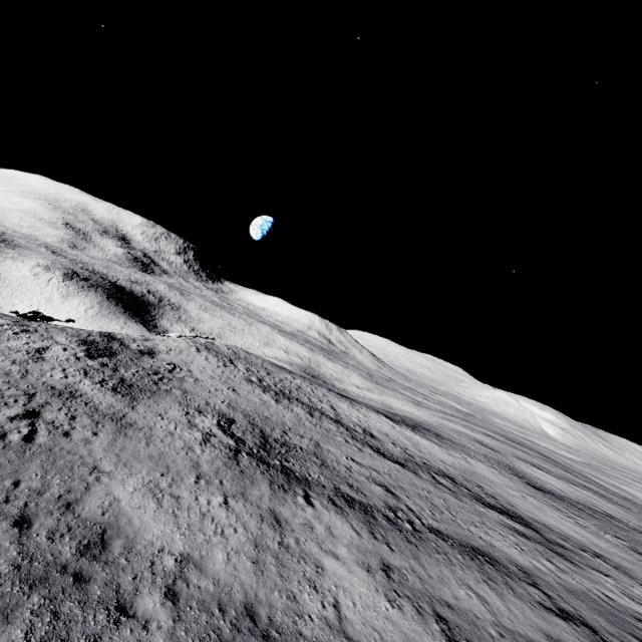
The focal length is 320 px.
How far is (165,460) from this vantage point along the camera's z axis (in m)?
13.4

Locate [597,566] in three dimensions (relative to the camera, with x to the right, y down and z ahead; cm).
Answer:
(1789, 1588, 2078)

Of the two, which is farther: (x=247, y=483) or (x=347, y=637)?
(x=247, y=483)

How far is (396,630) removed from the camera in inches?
353

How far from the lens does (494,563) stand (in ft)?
50.7

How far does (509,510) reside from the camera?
26.7 m

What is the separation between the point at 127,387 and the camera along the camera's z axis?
20.5m

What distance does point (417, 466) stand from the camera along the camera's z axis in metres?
28.8

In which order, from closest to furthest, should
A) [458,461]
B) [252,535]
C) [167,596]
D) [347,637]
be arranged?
[167,596]
[347,637]
[252,535]
[458,461]

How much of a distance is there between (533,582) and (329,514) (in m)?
10.2

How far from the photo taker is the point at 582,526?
3070 cm

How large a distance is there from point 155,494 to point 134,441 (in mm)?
4012

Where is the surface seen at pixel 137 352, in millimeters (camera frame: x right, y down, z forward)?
(-16486, 2845, 28906)

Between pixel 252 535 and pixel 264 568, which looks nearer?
pixel 264 568

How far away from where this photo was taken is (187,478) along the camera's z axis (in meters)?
12.6

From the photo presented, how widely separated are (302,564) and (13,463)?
9.51 metres

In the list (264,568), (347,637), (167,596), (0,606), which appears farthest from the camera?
(264,568)

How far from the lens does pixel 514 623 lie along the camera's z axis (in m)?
11.3

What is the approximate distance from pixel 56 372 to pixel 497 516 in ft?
100

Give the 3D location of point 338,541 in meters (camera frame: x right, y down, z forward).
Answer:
(0.68, 8.47, 12.34)

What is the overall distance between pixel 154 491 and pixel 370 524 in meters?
9.35

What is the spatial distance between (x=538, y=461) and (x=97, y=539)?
8494 centimetres

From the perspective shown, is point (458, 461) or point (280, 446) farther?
point (458, 461)
